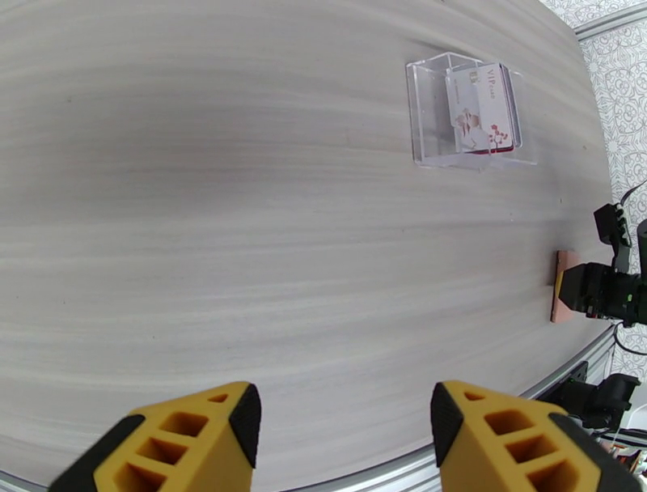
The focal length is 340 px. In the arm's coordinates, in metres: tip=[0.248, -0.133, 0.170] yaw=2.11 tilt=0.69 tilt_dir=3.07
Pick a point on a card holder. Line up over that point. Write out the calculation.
Card holder: pixel (484, 110)
Where the gripper would land: (239, 319)
Offset right in the image: about 0.206 m
Offset up in the image: about 0.184 m
Image right, in the arm's axes = (cos(yaw), sin(yaw)) = (cos(2.11), sin(2.11)) = (-0.513, 0.858)
Image up, in the arm's axes = (-sin(yaw), cos(yaw)) = (-0.858, -0.513)
Move = offset right * image right + offset up * image up = 0.206 * (-0.513, 0.858) + 0.184 * (-0.858, -0.513) = (-0.264, 0.082) m
New position = tip + move = (0.248, -0.133) + (-0.264, 0.082) = (-0.016, -0.051) m
Distance to move = sqrt((-0.264)^2 + 0.082^2) = 0.276 m
Lined up already (within 0.02 m)? 0.276 >= 0.02, so no
